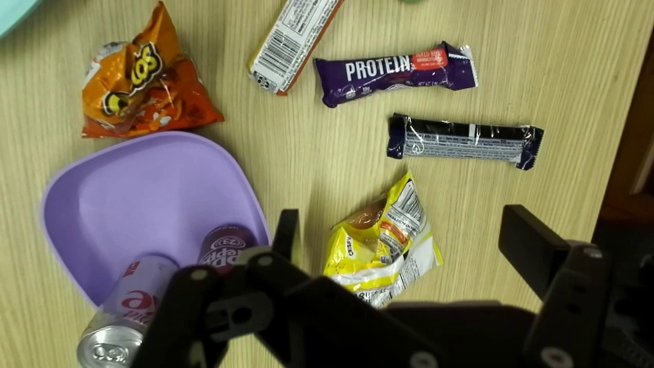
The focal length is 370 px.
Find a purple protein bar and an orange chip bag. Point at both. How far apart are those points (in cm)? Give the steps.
Purple protein bar: at (393, 74), depth: about 34.1 cm
Orange chip bag: at (148, 87), depth: about 28.5 cm
Gap in the image plane: about 19.8 cm
Depth gap = 34.1 - 28.5 = 5.6 cm
Straight-line distance = sqrt(gap in the image plane^2 + depth gap^2) = sqrt(19.8^2 + 5.6^2) = 20.6 cm
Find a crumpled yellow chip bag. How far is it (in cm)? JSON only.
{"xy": [383, 245], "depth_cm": 37.2}
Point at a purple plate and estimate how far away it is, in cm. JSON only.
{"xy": [154, 189], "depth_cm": 36.1}
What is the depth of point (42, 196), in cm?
32.6
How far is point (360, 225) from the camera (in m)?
0.381
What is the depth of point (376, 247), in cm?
36.9
